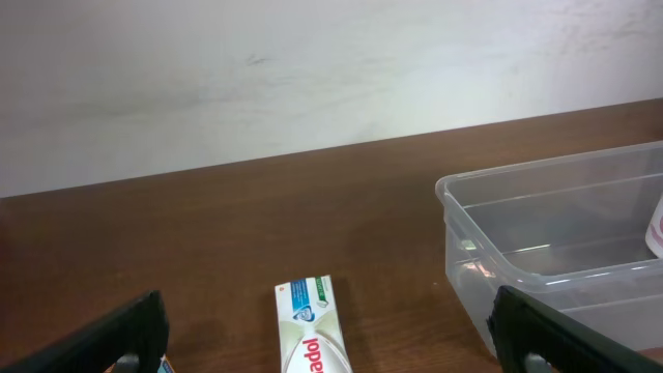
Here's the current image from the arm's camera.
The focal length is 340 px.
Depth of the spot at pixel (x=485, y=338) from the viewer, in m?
0.263
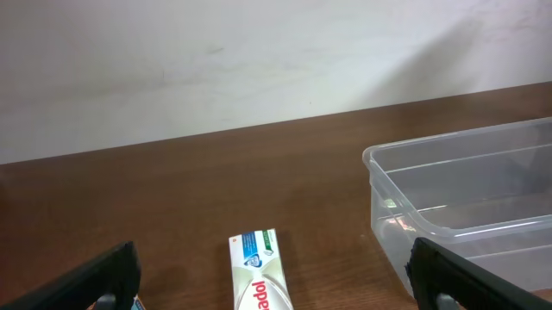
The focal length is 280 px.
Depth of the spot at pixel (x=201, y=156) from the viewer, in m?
0.524
